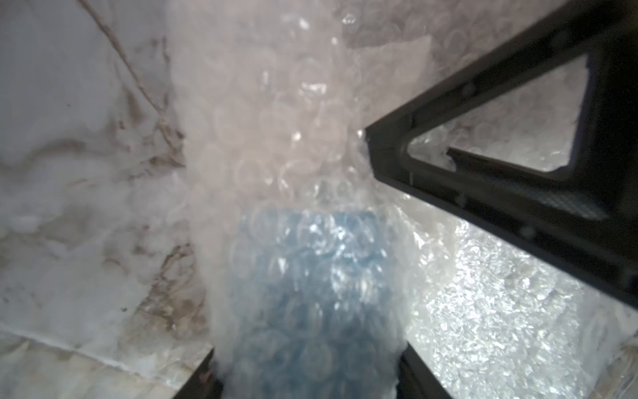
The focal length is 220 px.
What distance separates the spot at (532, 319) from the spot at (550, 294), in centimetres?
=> It's about 1.7 cm.
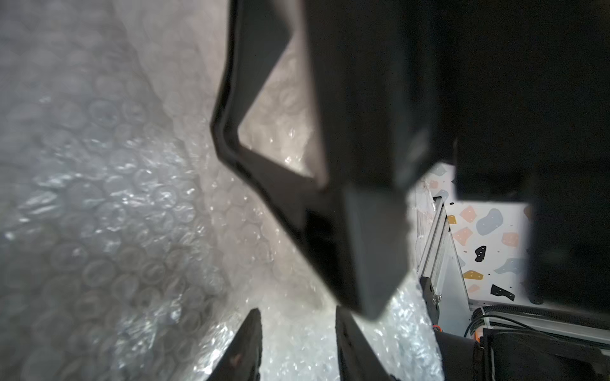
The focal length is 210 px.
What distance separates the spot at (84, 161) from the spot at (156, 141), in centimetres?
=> It's about 2.7 cm.
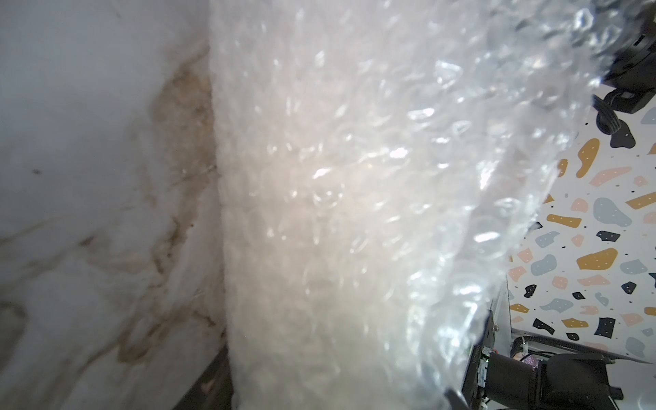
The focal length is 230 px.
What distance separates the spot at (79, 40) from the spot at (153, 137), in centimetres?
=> It's about 2.8 cm.
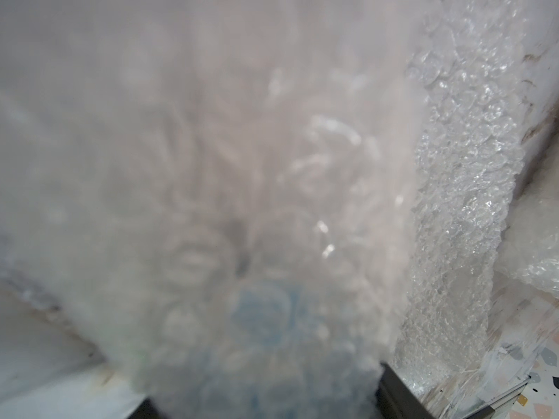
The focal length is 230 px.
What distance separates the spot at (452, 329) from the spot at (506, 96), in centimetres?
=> It's about 16.9 cm.
